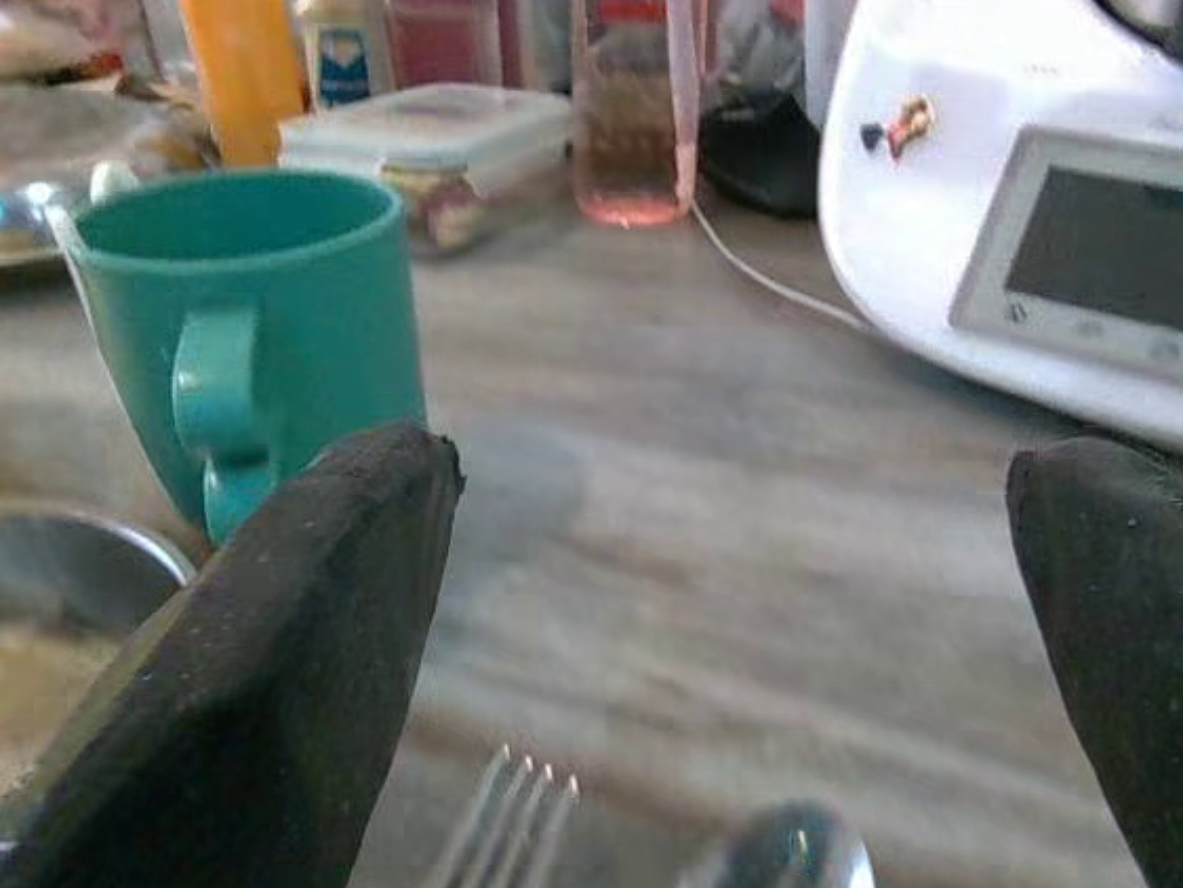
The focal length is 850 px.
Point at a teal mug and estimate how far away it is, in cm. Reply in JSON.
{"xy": [245, 295], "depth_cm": 18.6}
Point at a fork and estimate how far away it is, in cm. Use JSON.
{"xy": [485, 884], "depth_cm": 16.4}
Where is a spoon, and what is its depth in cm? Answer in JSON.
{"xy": [792, 870], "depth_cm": 15.0}
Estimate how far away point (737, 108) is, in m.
0.50
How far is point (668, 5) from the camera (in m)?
0.45
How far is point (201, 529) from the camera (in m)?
0.23
